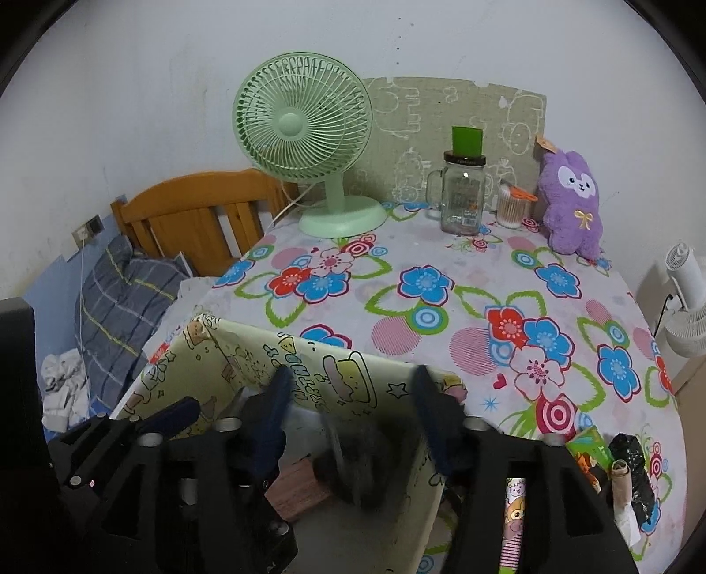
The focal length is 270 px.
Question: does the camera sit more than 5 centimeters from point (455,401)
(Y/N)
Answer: Y

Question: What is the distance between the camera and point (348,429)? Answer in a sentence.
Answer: That's 19.8 centimeters.

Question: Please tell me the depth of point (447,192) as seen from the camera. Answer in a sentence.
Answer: The camera is 40.3 centimeters from point (447,192).

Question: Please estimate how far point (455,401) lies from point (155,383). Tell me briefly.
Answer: ~19.0 centimeters

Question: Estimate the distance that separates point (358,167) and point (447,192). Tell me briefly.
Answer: Somewhere around 23.7 centimeters.

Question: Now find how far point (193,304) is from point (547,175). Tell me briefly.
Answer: Close to 75.5 centimeters.

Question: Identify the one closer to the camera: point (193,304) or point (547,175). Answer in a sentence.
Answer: Point (547,175) is closer to the camera.

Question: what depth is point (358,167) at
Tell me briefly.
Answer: Depth: 55.1 centimeters.

